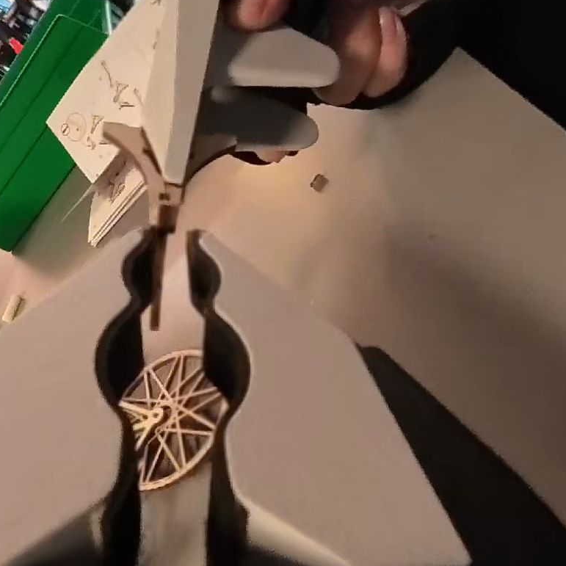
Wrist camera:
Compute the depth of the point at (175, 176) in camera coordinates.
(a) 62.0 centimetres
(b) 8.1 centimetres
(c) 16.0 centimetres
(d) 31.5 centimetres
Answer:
(c) 16.0 centimetres
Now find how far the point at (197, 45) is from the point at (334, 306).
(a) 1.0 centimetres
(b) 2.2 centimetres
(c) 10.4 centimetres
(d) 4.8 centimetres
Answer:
(c) 10.4 centimetres
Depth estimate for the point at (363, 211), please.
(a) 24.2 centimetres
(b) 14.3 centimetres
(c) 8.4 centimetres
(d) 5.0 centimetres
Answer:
(a) 24.2 centimetres
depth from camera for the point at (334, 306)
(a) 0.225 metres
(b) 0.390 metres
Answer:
(a) 0.225 metres
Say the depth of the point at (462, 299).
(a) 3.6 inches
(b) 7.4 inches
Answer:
(b) 7.4 inches
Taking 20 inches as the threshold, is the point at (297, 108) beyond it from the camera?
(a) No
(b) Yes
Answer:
(a) No
